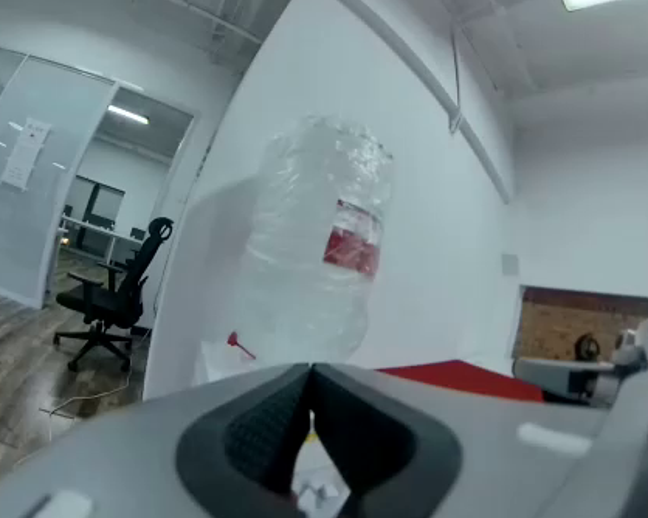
office chair (x, y): (104, 301)
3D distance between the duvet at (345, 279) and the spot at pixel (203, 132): No duvet in this image.
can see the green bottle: No.
the bottle depth (from camera): 33.5 cm.
